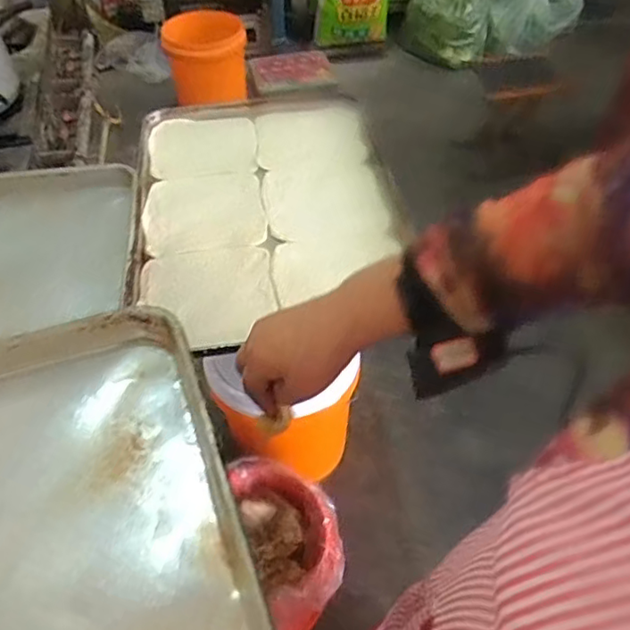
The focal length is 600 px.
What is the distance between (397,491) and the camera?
1403 millimetres

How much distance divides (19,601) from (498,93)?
205.9 cm

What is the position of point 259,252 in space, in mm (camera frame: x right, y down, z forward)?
(-81, -90, 865)

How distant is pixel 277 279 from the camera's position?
2.734ft

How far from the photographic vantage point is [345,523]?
4.464ft

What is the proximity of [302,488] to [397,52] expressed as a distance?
87.77 inches

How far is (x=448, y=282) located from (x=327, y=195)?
24.04 inches

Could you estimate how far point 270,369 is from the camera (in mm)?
447

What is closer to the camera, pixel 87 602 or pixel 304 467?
pixel 87 602

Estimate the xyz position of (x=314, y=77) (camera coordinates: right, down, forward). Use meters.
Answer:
(-0.002, -1.033, 2.597)

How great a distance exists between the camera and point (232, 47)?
7.505ft

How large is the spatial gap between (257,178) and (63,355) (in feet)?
1.948

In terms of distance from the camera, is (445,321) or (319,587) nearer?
(445,321)

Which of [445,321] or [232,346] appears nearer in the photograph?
[445,321]

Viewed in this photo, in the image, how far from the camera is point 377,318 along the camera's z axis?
42.2 centimetres

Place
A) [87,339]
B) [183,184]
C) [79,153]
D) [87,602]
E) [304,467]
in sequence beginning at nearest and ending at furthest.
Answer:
1. [87,602]
2. [87,339]
3. [183,184]
4. [304,467]
5. [79,153]

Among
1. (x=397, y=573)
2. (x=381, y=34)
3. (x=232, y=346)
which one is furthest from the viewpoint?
(x=381, y=34)

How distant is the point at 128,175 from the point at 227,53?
5.365ft

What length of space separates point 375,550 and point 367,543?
22mm

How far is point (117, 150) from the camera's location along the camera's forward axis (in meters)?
2.598

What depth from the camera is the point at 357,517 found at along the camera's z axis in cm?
136.8

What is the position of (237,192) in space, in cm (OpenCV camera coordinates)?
(-12.6, -20.0, 97.5)

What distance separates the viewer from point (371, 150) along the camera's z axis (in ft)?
3.435
